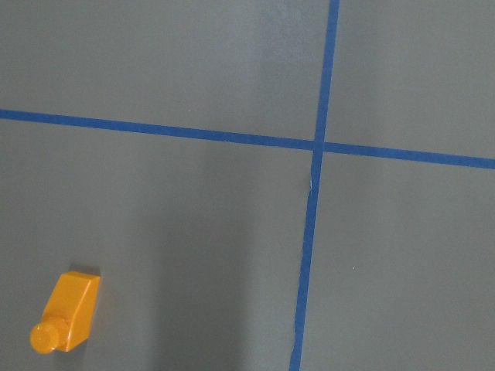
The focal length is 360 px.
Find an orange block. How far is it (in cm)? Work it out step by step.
Position in the image: (66, 311)
Opposite edges: (47, 303), (90, 325)
Apparent size = √((90 - 47)² + (325 - 303)²) = 48 px
Physical size ≈ 4.8 cm
Depth = focal length · physical size / apparent size = 360 · 4.8 / 48 = 36.0 cm
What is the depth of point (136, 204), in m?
0.369
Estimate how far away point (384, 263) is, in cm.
35.2
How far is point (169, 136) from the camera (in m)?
0.372
